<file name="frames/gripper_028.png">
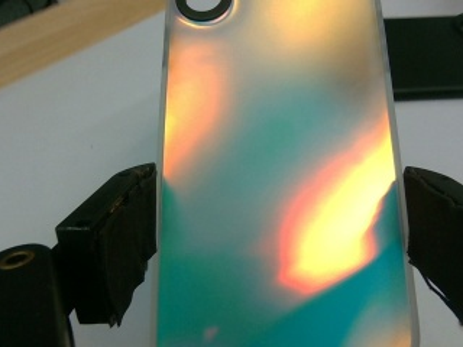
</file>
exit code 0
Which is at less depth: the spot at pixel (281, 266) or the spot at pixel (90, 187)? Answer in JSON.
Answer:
{"answer": "spot at pixel (281, 266)"}
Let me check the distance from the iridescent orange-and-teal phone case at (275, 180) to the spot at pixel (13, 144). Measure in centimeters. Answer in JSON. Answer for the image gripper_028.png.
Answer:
{"answer_cm": 21.3}
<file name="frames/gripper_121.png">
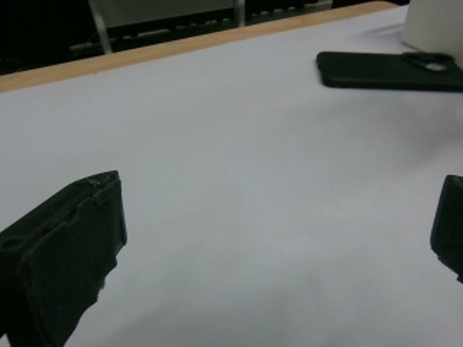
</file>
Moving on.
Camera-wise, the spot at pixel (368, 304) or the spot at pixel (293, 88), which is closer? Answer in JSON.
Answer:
{"answer": "spot at pixel (368, 304)"}
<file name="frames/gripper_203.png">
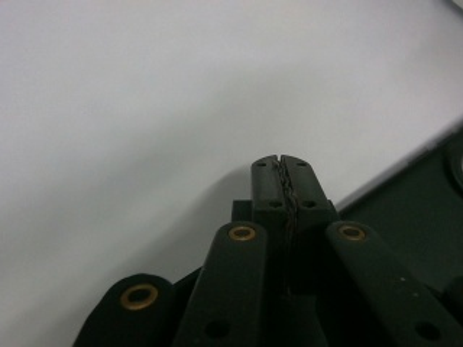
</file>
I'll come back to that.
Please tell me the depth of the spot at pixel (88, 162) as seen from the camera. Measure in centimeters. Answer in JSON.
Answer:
{"answer_cm": 11.2}
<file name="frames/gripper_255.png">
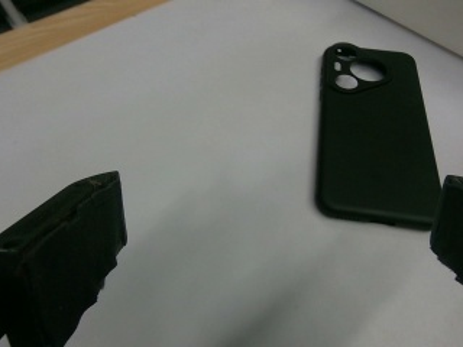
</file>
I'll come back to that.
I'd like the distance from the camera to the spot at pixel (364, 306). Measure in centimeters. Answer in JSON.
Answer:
{"answer_cm": 16.1}
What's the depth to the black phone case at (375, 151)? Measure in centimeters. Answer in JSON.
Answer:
{"answer_cm": 20.4}
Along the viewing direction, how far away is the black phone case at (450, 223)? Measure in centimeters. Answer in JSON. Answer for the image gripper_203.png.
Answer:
{"answer_cm": 10.0}
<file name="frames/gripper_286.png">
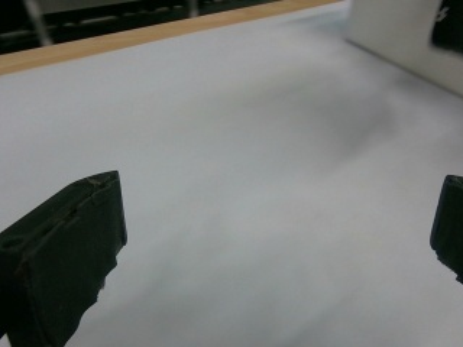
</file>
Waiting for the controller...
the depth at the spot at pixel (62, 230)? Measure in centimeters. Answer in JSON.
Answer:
{"answer_cm": 6.6}
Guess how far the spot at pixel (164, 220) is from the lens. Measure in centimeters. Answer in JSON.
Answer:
{"answer_cm": 20.1}
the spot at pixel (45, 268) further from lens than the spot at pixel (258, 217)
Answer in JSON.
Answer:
{"answer": false}
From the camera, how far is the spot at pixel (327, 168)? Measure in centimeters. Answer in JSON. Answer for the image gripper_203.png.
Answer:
{"answer_cm": 11.4}
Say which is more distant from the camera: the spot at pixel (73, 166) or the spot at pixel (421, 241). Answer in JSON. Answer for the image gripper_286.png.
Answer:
{"answer": "spot at pixel (73, 166)"}
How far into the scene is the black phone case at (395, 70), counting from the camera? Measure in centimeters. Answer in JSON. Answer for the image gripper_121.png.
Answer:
{"answer_cm": 34.4}
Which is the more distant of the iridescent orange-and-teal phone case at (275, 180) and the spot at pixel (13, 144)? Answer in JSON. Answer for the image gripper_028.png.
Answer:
{"answer": "spot at pixel (13, 144)"}
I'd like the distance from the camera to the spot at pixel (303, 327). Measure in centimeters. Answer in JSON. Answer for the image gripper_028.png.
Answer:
{"answer_cm": 8.0}
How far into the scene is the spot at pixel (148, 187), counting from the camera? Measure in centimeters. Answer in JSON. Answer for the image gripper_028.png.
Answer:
{"answer_cm": 8.5}
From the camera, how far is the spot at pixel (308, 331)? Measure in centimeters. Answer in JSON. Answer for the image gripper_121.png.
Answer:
{"answer_cm": 15.7}
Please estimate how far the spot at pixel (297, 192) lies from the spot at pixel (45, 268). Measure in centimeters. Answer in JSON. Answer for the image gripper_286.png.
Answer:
{"answer_cm": 17.9}
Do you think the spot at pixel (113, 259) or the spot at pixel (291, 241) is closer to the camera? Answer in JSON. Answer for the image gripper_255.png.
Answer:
{"answer": "spot at pixel (113, 259)"}
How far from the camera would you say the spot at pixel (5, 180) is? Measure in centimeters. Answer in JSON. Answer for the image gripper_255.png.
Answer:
{"answer_cm": 21.5}
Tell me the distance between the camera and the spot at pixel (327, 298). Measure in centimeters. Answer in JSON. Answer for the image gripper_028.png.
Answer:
{"answer_cm": 8.0}
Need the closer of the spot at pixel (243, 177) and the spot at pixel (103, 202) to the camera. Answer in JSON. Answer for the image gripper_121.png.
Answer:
{"answer": "spot at pixel (103, 202)"}
